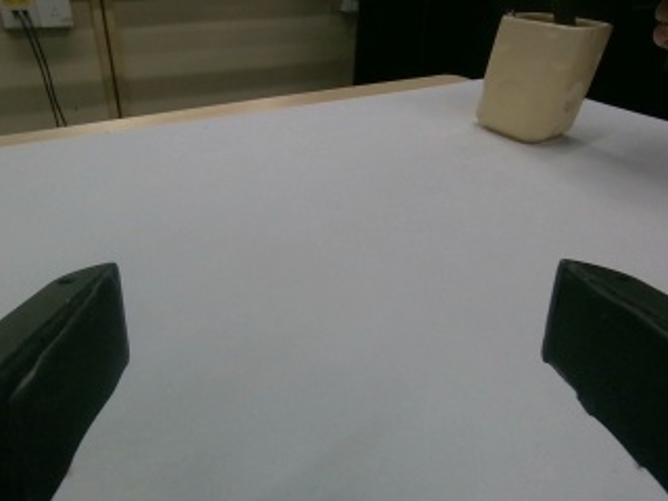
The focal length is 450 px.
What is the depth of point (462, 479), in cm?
16.9
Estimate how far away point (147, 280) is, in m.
0.25
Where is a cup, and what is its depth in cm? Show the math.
Position in the image: (545, 55)
Edges: (491, 58), (588, 90)
Apparent size = √((588 - 491)² + (90 - 58)²) = 102 px
Actual size ≈ 10.0 cm
Distance = focal length · actual size / apparent size = 450 · 10.0 / 102 = 44.1 cm
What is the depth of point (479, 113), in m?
0.48
